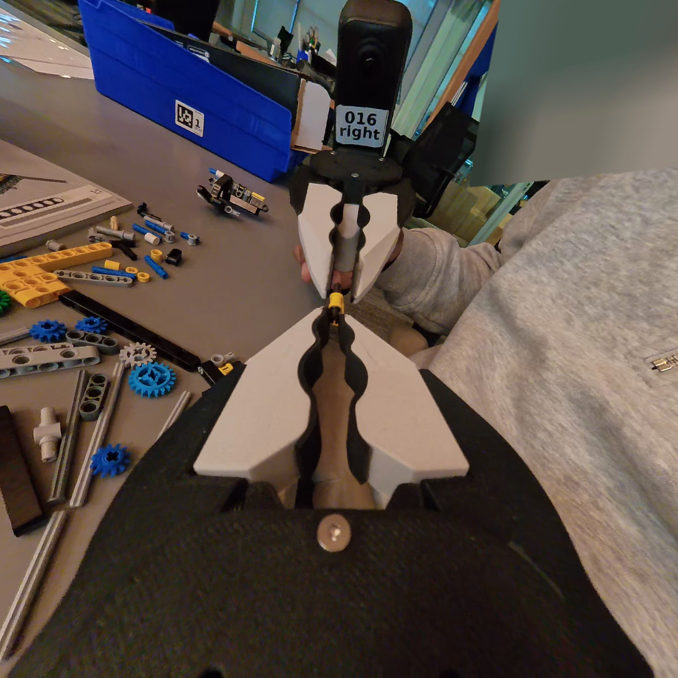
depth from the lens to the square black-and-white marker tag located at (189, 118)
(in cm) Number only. 41.4
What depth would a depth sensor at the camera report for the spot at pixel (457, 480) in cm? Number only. 6.3
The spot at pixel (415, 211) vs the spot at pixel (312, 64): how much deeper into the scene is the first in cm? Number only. 82.6
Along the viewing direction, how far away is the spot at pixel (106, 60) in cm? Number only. 38.2
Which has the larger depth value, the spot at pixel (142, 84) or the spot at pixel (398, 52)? spot at pixel (142, 84)
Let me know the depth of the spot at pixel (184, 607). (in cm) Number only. 4.2
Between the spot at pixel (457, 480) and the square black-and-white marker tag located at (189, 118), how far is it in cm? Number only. 55.4
